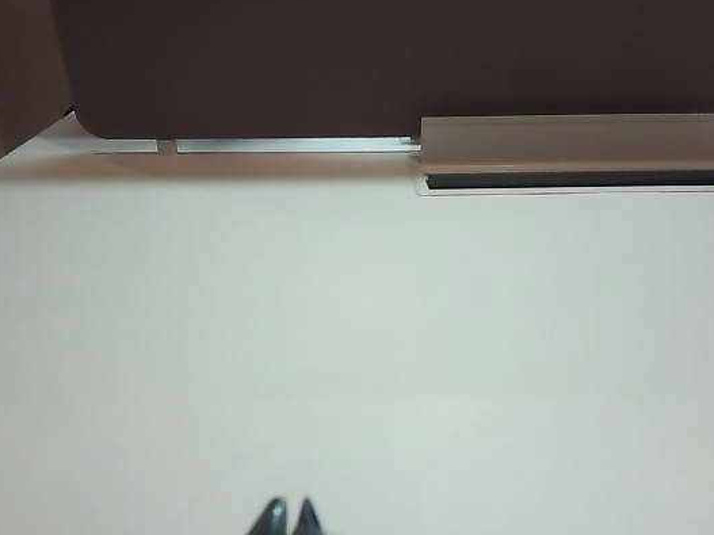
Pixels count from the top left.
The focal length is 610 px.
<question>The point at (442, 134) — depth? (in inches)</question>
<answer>29.0 inches</answer>
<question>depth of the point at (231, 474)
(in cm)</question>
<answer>30.8 centimeters</answer>
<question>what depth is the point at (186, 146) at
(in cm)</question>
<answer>79.7 centimeters</answer>
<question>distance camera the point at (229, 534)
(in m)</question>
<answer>0.277 meters</answer>
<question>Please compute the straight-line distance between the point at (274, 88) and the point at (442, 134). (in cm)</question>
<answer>21.0 centimeters</answer>
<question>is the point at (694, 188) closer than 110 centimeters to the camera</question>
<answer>Yes</answer>
